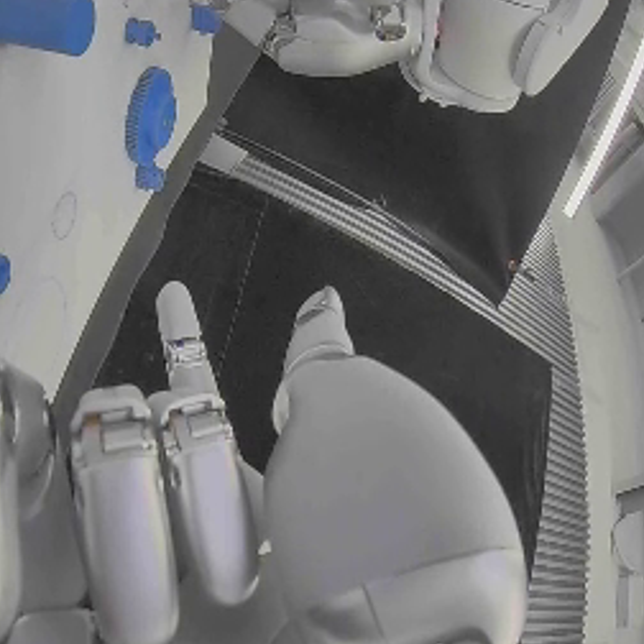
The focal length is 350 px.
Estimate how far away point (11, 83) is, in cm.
9.6
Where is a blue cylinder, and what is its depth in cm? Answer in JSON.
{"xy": [52, 19], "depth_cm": 7.0}
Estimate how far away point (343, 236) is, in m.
1.001
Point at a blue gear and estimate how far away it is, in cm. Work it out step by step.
Location: (154, 106)
Endpoints: (138, 186), (161, 71)
Size in the image = √((161 − 138)² + (186 − 71)²) = 117 px
Physical size ≈ 7.8 cm
Distance from the camera = focal length × physical size ÷ size in the image = 350 × 7.8 ÷ 117 = 23.3 cm
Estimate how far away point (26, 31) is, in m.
0.072
